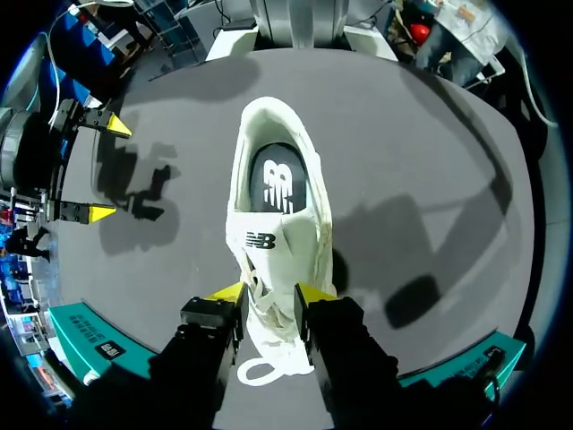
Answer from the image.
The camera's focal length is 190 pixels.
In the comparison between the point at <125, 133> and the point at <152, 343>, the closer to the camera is the point at <125, 133>.
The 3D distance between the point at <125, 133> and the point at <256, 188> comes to 17.5cm.
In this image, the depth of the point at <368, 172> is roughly 23.0cm.
